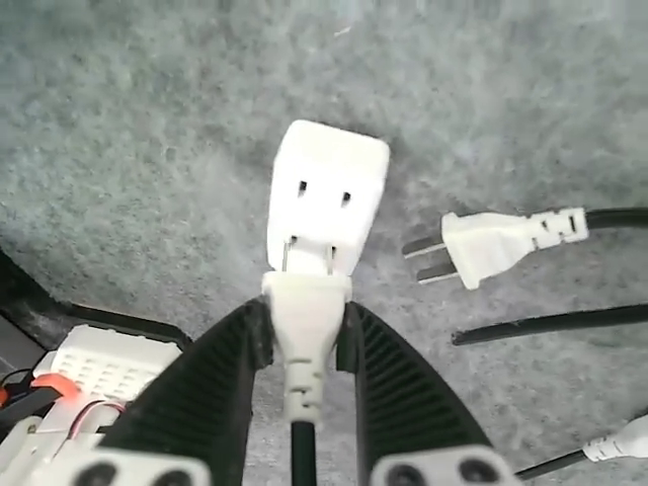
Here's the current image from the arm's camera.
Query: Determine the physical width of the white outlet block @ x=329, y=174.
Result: 3 cm
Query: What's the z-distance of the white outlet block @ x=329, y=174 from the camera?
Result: 13 cm
